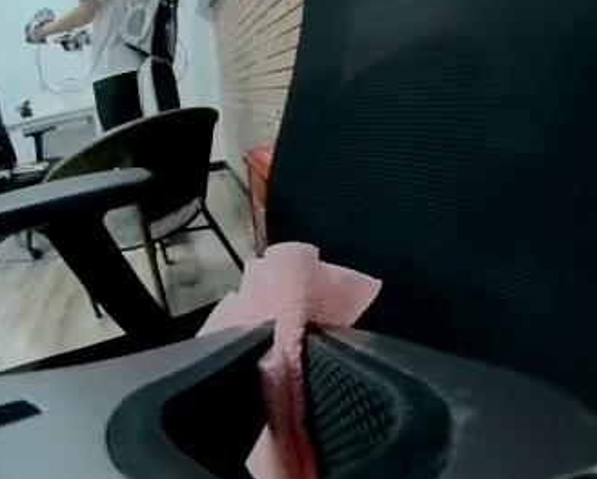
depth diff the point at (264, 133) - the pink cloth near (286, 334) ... 1.04 m
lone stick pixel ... Not in this picture
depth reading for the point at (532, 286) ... 0.12 m
